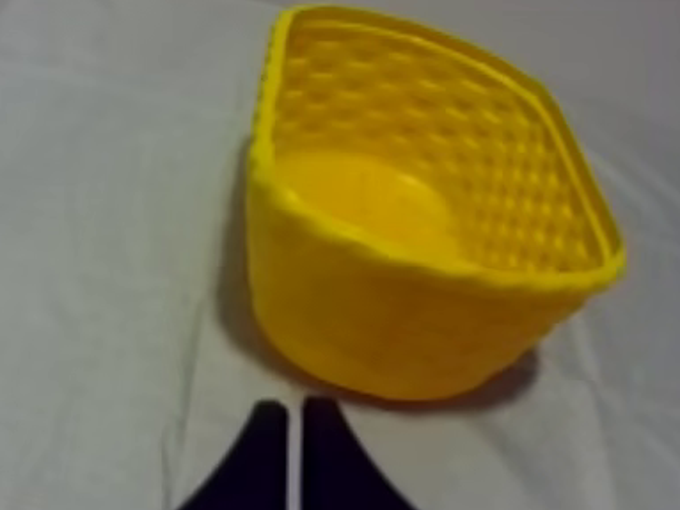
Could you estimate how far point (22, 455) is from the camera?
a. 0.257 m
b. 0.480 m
a. 0.257 m
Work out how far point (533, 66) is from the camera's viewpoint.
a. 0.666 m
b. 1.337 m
a. 0.666 m
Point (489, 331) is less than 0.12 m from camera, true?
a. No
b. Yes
a. No
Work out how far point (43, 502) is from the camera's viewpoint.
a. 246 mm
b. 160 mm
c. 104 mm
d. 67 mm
a. 246 mm
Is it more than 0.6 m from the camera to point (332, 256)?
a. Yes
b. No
b. No
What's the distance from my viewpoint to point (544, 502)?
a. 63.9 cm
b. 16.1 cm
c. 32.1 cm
c. 32.1 cm
